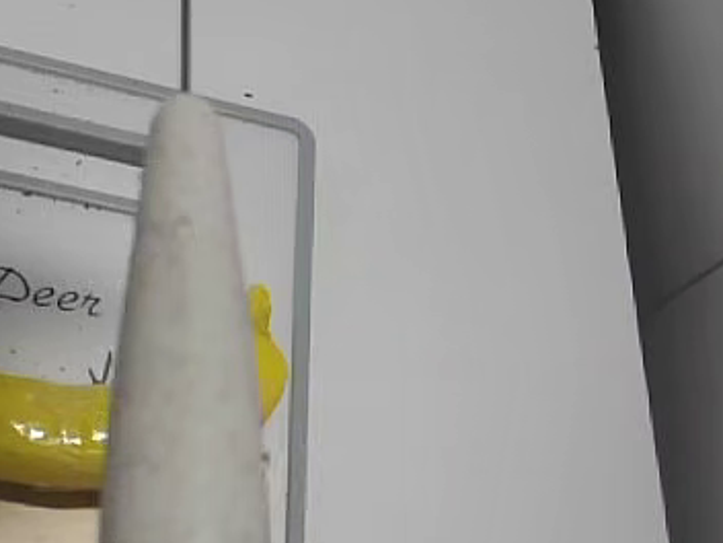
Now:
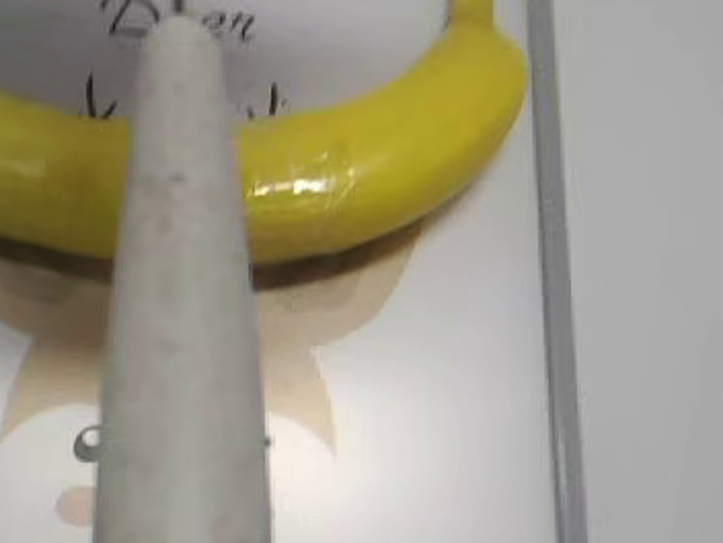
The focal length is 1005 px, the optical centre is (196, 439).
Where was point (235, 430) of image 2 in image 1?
moved
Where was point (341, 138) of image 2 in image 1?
hidden
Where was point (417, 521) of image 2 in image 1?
out of view
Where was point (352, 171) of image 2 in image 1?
hidden
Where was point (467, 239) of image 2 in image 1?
hidden
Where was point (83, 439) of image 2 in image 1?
out of view
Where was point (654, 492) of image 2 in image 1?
out of view
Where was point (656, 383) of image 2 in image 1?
out of view
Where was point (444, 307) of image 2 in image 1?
hidden
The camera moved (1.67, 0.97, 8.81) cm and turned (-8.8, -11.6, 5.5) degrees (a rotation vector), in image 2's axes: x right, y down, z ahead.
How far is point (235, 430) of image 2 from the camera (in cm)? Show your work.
Same point in image 1: it moved, so can't triangulate
Estimated depth ≈ 9.9 cm
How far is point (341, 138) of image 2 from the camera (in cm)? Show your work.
Same point in image 1: hidden, so can't triangulate
Estimated depth ≈ 26.0 cm
